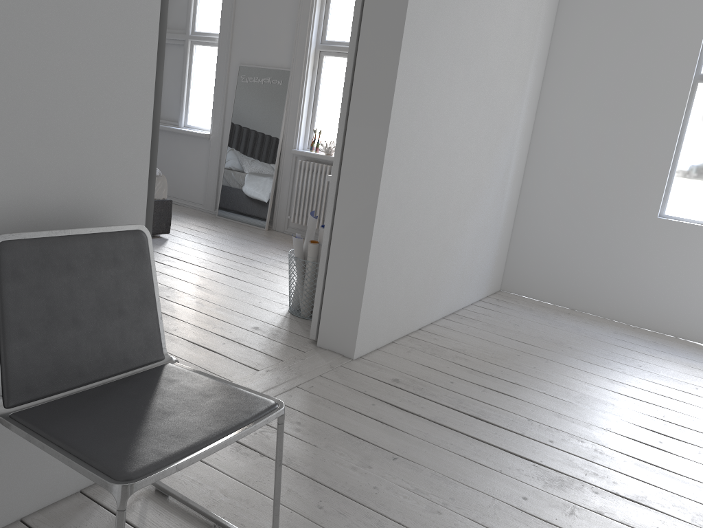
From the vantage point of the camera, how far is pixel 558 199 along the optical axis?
15.2 ft

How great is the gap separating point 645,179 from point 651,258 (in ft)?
1.86

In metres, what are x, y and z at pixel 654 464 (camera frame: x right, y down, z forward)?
(1.19, 0.80, 2.40)

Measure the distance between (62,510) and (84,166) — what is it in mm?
930

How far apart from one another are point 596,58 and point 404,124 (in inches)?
89.5

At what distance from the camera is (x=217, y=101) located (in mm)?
6275

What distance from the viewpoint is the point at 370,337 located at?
3120 millimetres

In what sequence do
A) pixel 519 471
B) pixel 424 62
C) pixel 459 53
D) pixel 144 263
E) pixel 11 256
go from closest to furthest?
pixel 11 256
pixel 144 263
pixel 519 471
pixel 424 62
pixel 459 53

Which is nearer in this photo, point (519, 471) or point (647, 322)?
point (519, 471)

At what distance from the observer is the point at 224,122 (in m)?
6.29

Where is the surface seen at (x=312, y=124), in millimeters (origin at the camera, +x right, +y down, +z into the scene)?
(-372, -1318, 5833)

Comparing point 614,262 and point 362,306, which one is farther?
point 614,262

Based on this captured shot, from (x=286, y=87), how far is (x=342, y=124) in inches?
122

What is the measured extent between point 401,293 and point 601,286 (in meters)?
2.00

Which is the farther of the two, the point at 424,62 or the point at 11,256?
the point at 424,62

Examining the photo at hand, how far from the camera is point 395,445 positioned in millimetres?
2257

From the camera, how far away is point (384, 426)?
239cm

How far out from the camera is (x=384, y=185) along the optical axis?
2.86 metres

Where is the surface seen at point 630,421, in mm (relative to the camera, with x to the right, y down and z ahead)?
(1273, 725, 2776)

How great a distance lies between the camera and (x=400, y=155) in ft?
9.61

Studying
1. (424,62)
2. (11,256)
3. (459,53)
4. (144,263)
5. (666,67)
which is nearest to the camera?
(11,256)

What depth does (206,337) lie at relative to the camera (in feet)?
9.92

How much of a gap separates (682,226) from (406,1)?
107 inches
